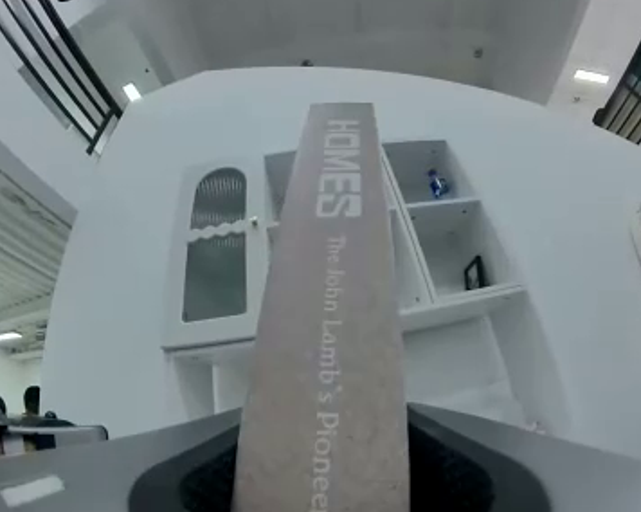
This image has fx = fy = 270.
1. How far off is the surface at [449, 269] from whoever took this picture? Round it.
97 centimetres
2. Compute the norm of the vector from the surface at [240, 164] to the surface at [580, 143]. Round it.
205 centimetres
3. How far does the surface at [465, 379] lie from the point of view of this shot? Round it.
79 centimetres
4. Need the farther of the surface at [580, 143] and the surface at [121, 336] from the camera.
the surface at [580, 143]
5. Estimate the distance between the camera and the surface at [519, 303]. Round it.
70 centimetres
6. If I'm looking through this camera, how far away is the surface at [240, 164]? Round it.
95 centimetres
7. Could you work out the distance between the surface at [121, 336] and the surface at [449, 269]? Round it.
140 centimetres
